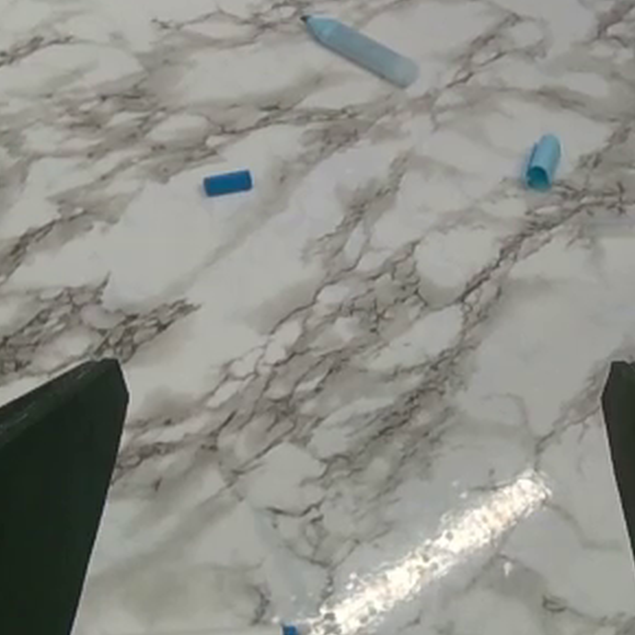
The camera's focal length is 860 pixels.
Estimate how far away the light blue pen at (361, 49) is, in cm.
69.1
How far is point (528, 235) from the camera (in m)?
0.599
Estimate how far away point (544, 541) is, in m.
0.469
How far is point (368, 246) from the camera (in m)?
0.566
